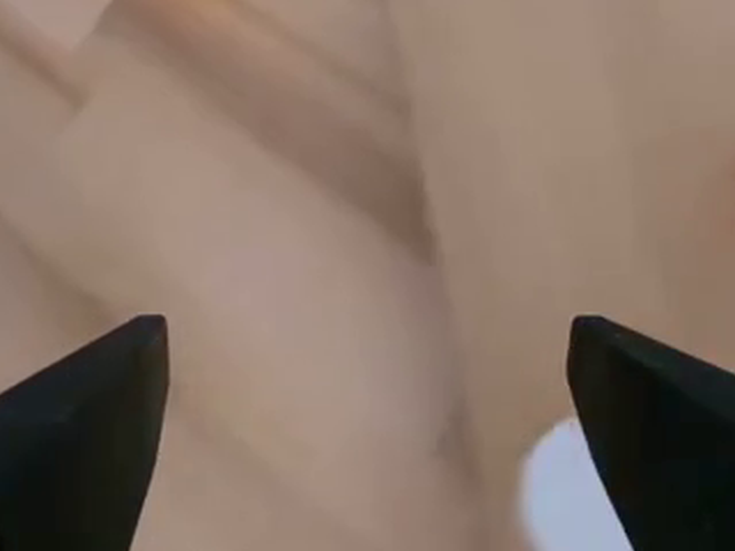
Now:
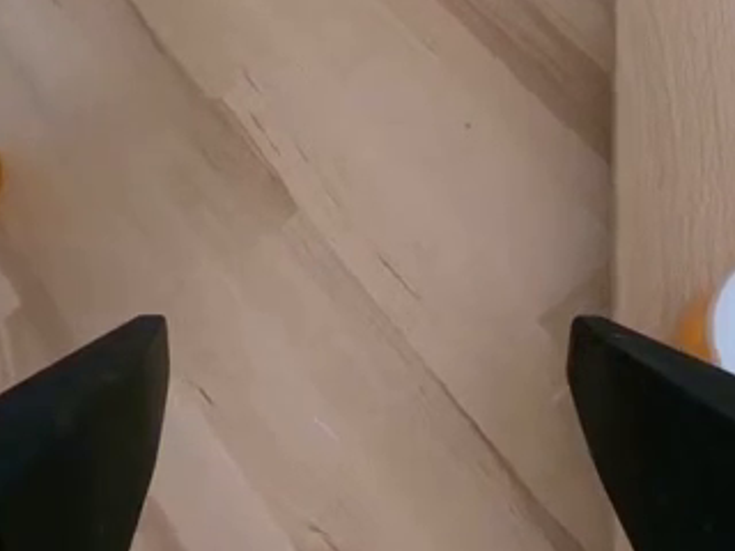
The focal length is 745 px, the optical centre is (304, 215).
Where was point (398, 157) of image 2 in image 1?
[262, 312]
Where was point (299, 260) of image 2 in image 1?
[191, 435]
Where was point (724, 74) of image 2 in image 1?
[521, 192]
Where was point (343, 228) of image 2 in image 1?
[225, 394]
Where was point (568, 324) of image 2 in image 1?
[452, 449]
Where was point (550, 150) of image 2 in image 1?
[399, 277]
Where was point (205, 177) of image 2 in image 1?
hidden
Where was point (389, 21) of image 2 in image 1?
[228, 179]
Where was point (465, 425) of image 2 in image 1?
out of view
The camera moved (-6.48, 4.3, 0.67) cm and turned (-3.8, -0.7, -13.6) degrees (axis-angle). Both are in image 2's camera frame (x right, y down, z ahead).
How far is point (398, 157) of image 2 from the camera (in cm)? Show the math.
Same point in image 1: (262, 312)
Lens distortion: small
Corrected for the turn = (262, 312) rotated by (3.8, 0.7, 13.6) degrees = (256, 251)
Parallax in x = 256 - 398 = -142 px
Pixels from centre = 256 - 304 = -48 px
Depth = (focal length * move right - pixels from centre * move ahead) / parallax = (745 * (-6.48) - (-48) * 0.67) / (-142) = (-4827.6 - (-32.16)) / (-142) = -4795.44 / (-142) = 33.8 cm
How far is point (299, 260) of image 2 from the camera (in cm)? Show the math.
Same point in image 1: (191, 435)
Lens distortion: small
Corrected for the turn = (191, 435) rotated by (3.8, 0.7, 13.6) degrees = (160, 351)
Parallax in x = 160 - 299 = -139 px
Pixels from centre = 160 - 304 = -144 px
Depth = (focal length * move right - pixels from centre * move ahead) / parallax = (745 * (-6.48) - (-144) * 0.67) / (-139) = (-4827.6 - (-96.48)) / (-139) = -4731.12 / (-139) = 34.0 cm
